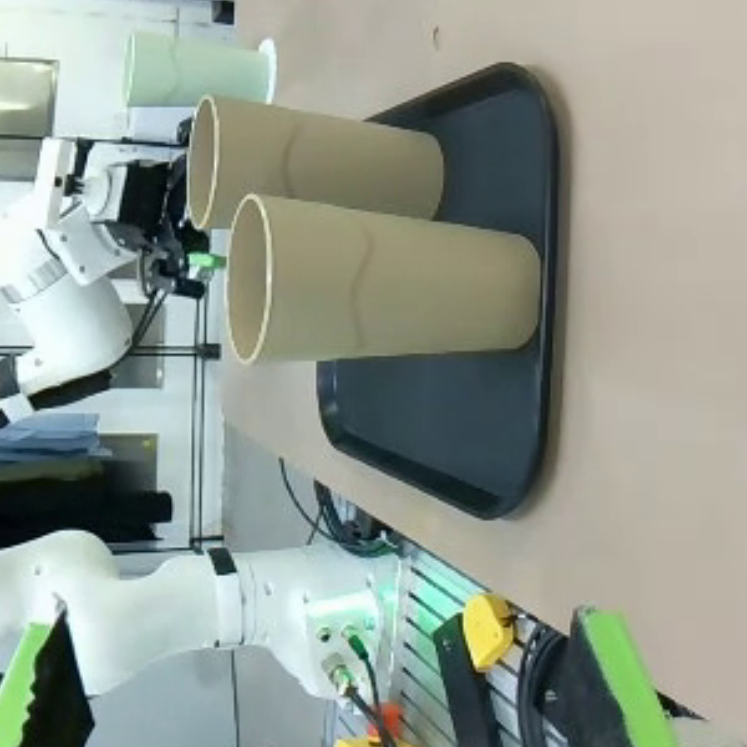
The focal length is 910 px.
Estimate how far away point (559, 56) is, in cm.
46.0
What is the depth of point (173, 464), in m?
4.405
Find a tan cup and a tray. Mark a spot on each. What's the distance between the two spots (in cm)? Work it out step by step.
Tan cup: pixel (252, 148), depth ≈ 55.3 cm
Tray: pixel (451, 424), depth ≈ 57.7 cm
Offset across the image ≈ 21.4 cm
Depth offset = 57.7 − 55.3 = 2.4 cm
Straight-line distance = √(offset across the image² + depth offset²) = √(21.4² + 2.4²) = 21.5 cm
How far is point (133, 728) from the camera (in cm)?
483.5
